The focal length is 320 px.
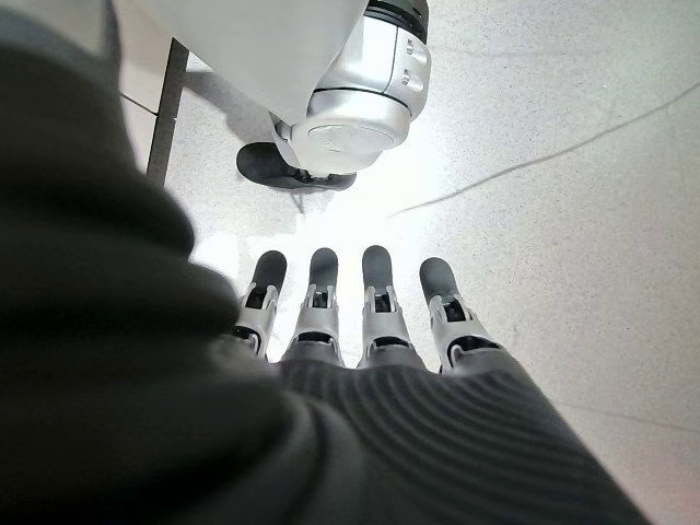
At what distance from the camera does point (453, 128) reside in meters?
0.485

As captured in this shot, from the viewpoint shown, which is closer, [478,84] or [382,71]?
[382,71]

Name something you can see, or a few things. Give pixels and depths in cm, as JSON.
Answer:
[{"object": "floor", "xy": [568, 165], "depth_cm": 48.0}]

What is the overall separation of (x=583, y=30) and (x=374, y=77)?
0.491m

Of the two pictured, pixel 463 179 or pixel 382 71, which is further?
pixel 463 179

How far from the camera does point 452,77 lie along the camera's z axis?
0.481 m

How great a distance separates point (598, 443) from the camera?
0.499 m

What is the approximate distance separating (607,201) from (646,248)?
3.76 inches

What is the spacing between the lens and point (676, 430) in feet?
1.642

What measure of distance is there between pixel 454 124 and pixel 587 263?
0.945ft

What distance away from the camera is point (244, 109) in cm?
49.4

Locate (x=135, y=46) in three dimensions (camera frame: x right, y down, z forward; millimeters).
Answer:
(-205, -240, 356)

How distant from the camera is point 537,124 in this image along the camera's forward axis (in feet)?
1.572

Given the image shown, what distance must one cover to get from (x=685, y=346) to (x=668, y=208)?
0.715 ft

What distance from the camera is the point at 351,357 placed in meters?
0.519

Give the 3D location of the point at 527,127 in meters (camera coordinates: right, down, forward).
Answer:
(0.304, -0.203, 0.480)

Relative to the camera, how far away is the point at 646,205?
48.2 cm
